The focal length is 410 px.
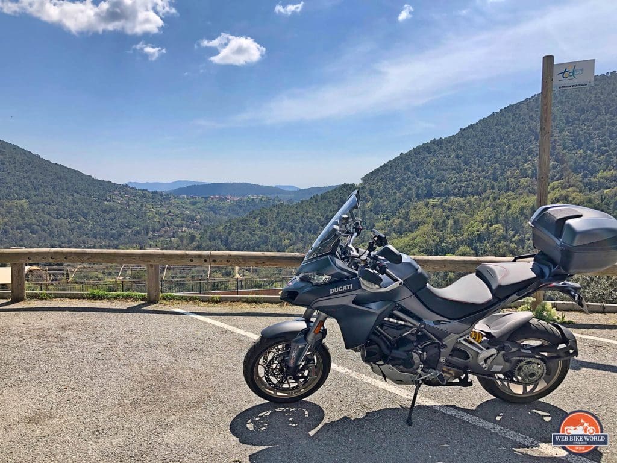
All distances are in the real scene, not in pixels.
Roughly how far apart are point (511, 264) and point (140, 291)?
6.51 metres

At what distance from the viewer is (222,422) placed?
3.12 m

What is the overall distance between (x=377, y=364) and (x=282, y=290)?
920mm

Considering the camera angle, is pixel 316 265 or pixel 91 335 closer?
pixel 316 265

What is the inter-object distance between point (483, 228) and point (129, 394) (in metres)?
31.2

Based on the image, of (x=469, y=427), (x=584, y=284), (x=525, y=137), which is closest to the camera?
(x=469, y=427)

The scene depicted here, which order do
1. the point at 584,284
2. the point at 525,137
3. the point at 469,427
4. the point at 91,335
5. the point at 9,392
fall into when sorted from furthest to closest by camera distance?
1. the point at 525,137
2. the point at 584,284
3. the point at 91,335
4. the point at 9,392
5. the point at 469,427

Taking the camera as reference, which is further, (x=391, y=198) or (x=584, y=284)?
(x=391, y=198)

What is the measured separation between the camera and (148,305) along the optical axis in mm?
6617

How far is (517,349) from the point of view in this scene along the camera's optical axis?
321cm

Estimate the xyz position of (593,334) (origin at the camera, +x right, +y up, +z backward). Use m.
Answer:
(3.60, -1.30, -5.22)

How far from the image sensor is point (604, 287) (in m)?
9.97

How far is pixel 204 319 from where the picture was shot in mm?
5918

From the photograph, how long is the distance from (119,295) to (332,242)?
520 centimetres

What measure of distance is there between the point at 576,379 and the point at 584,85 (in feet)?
12.0

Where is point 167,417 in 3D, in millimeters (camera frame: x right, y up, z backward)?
(-1092, -1436, -3201)

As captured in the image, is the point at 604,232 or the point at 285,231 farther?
the point at 285,231

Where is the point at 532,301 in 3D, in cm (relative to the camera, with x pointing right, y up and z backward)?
(316, -99, -582)

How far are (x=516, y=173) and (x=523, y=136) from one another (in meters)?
7.76

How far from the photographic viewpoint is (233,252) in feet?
22.0

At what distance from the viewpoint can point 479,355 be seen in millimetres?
3172

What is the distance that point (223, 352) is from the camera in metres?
4.62

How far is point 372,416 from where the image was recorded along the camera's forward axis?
3225 millimetres
